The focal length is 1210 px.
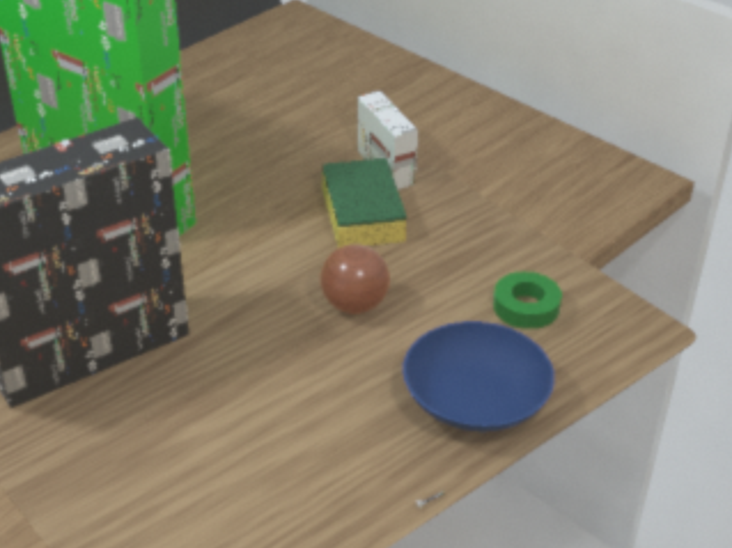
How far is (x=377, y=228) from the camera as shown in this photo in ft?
4.08

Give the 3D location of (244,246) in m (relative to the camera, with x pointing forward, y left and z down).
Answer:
(1.255, 0.126, -0.029)

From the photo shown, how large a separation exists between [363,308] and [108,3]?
36.5cm

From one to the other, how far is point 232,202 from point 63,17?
0.28m

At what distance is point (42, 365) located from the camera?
106.1 cm

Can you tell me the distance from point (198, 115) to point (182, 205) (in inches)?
9.18

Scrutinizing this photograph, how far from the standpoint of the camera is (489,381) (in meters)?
1.10

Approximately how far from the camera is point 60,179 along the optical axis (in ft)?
3.20

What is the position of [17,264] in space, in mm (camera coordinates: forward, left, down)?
(986, 286, -8)

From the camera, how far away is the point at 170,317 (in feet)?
3.67

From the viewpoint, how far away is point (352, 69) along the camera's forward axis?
153.8 cm

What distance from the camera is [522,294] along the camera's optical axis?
3.922 ft

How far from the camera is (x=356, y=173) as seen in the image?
4.262ft
